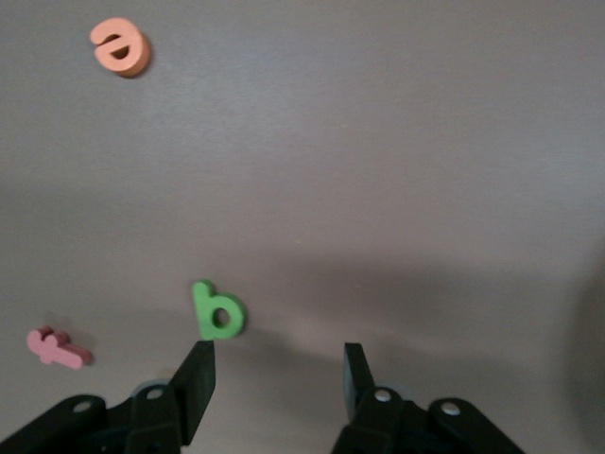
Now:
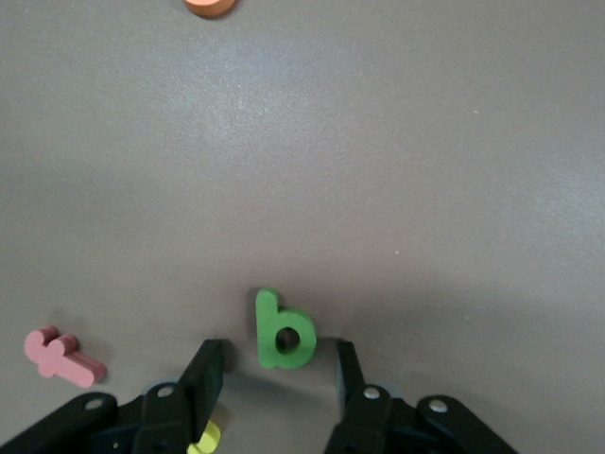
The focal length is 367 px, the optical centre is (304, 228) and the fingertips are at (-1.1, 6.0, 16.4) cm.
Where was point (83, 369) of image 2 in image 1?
[74, 355]
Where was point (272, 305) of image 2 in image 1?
[205, 292]
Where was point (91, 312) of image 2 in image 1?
[74, 312]
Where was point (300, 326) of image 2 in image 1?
[229, 306]
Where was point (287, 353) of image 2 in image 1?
[222, 327]
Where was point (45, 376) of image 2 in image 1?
[46, 363]
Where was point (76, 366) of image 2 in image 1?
[68, 354]
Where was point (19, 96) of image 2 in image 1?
out of view
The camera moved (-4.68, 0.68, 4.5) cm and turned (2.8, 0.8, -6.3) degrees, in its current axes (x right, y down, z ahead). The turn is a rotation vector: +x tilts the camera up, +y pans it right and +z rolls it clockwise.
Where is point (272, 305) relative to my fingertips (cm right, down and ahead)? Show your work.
Same point in image 1: (205, 292)
Lens distortion: small
Without the rotation = (205, 292) rotated by (-2.8, -0.8, 6.3) degrees = (191, 299)
Shift in x = 191 − 272 = -81 px
Pixels from centre = 191 − 304 = -113 px
Depth = (focal length × move right − pixels from centre × move ahead) ÷ shift = (367 × (-4.68) − (-113) × 4.5) ÷ (-81) = (-1717.56 − (-508.5)) ÷ (-81) = -1209.06 ÷ (-81) = 14.9 cm
Right of the camera = (x − centre x) × depth ÷ focal length = (272 − 304) × 14.9 ÷ 367 = -1.3 cm
Down from the camera = (y − centre y) × depth ÷ focal length = (305 − 228) × 14.9 ÷ 367 = 3.1 cm
From the fingertips = (right, down, depth) − fingertips = (-1.3, 3.1, 14.9) − (-1.1, 6.0, 16.4) = (-0.2, -2.9, -1.5) cm
Would closing now pinch that exact spot? no
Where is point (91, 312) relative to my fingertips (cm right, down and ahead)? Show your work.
Same point in image 1: (74, 312)
Lens distortion: small
Without the rotation = (74, 312) rotated by (-2.8, -0.8, 6.3) degrees = (55, 305)
Shift in x = 55 − 91 = -36 px
Pixels from centre = 55 − 304 = -249 px
Depth = (focal length × move right − pixels from centre × move ahead) ÷ shift = (367 × (-4.68) − (-249) × 4.5) ÷ (-36) = (-1717.56 − (-1120.5)) ÷ (-36) = -597.06 ÷ (-36) = 16.6 cm
Right of the camera = (x − centre x) × depth ÷ focal length = (91 − 304) × 16.6 ÷ 367 = -9.6 cm
Down from the camera = (y − centre y) × depth ÷ focal length = (312 − 228) × 16.6 ÷ 367 = 3.8 cm
From the fingertips = (right, down, depth) − fingertips = (-9.6, 3.8, 16.6) − (-1.1, 6.0, 16.4) = (-8.5, -2.2, 0.2) cm
Would closing now pinch that exact spot? no
